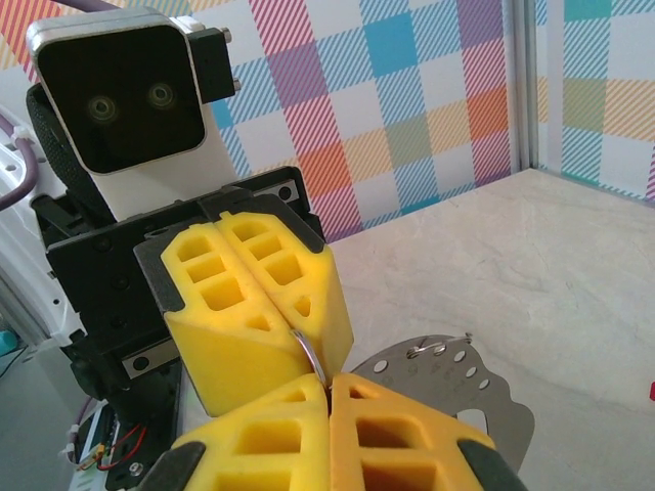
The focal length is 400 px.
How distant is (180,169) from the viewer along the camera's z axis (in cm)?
15.1

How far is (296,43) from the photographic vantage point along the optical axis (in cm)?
65.9

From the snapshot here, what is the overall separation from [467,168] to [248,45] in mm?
491

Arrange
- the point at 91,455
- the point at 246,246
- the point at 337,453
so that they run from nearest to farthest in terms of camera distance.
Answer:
the point at 337,453 → the point at 246,246 → the point at 91,455

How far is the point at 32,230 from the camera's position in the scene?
0.372 metres

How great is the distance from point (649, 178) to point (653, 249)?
0.171m

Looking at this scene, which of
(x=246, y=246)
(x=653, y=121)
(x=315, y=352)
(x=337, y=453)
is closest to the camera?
(x=337, y=453)

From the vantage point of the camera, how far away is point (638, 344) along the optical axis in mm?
396

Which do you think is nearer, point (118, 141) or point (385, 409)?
point (385, 409)

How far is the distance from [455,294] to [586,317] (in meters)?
0.150

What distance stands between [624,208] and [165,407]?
70.0 centimetres

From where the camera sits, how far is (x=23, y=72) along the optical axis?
590 mm

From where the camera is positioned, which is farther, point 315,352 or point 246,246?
point 246,246

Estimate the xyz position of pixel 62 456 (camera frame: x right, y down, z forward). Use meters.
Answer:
(-0.315, 0.254, 0.483)

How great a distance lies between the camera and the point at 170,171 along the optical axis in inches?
5.88

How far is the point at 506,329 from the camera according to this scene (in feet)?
1.509

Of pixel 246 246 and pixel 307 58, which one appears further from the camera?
pixel 307 58

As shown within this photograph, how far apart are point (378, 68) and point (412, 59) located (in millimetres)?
67

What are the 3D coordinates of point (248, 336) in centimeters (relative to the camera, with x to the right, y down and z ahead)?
(-1.7, 2.1, 9.4)

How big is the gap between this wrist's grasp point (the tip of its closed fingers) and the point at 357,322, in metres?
0.455

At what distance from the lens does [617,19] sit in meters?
0.577

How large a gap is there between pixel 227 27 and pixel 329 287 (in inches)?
25.34

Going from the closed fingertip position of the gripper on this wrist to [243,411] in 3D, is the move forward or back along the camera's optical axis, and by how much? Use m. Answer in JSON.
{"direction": "back", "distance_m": 0.019}

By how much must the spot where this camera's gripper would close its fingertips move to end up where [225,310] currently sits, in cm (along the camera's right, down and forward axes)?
(-2.6, -1.9, 0.9)

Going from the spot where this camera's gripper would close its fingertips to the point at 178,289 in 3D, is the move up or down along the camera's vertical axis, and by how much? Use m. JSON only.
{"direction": "up", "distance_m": 0.024}

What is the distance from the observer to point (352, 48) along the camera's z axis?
2.245 feet

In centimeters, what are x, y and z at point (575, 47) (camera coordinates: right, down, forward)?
(41.7, -32.9, 65.7)
